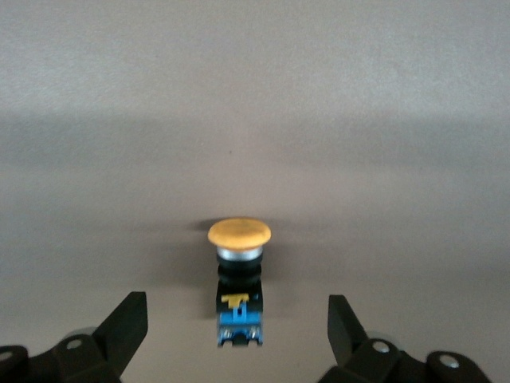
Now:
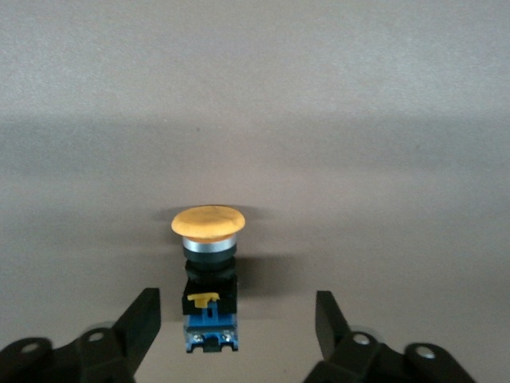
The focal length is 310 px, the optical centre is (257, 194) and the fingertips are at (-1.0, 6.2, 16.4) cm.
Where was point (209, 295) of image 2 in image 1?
[241, 296]
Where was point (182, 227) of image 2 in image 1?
[218, 239]
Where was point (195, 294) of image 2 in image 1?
[229, 295]
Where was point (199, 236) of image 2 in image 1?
[232, 246]
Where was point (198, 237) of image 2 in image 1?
[231, 247]
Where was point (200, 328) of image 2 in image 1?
[230, 325]
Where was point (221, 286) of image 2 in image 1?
[249, 288]
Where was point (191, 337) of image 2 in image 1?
[222, 333]
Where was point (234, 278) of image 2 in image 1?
[260, 282]
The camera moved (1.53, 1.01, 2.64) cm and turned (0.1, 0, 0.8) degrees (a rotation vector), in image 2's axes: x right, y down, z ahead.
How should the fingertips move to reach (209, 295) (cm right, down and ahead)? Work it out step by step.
In image 1: (241, 296)
Lens distortion: small
With the camera's turn undone = (241, 296) rotated by (-0.1, 0, -0.8) degrees = (242, 297)
Shift in x = 242 - 209 = 33 px
Pixels from centre = 242 - 257 = -15 px
Depth = (focal length * move right - pixels from centre * move ahead) / shift = (310 * 1.53 - (-15) * 2.64) / 33 = (474.3 - (-39.6)) / 33 = 513.9 / 33 = 15.6 cm
Right of the camera = (x - centre x) * depth / focal length = (209 - 257) * 15.6 / 310 = -2.4 cm
Down from the camera = (y - centre y) * depth / focal length = (295 - 194) * 15.6 / 310 = 5.1 cm
From the fingertips = (right, down, depth) - fingertips = (-2.4, 5.1, 15.6) - (-1.0, 6.2, 16.4) = (-1.4, -1.1, -0.8) cm
Between the fingers? maybe
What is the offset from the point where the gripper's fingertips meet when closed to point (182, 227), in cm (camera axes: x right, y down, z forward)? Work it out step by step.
In image 1: (218, 239)
Lens distortion: small
With the camera's turn undone = (218, 239) rotated by (-0.1, 0, -0.8) degrees = (219, 240)
Shift in x = 219 - 182 = 37 px
Pixels from centre = 219 - 257 = -38 px
Depth = (focal length * move right - pixels from centre * move ahead) / shift = (310 * 1.53 - (-38) * 2.64) / 37 = (474.3 - (-100.32)) / 37 = 574.62 / 37 = 15.5 cm
Right of the camera = (x - centre x) * depth / focal length = (182 - 257) * 15.5 / 310 = -3.8 cm
Down from the camera = (y - centre y) * depth / focal length = (227 - 194) * 15.5 / 310 = 1.6 cm
From the fingertips = (right, down, depth) - fingertips = (-3.8, 1.6, 15.5) - (-1.0, 6.2, 16.4) = (-2.8, -4.6, -0.9) cm
Between the fingers? no
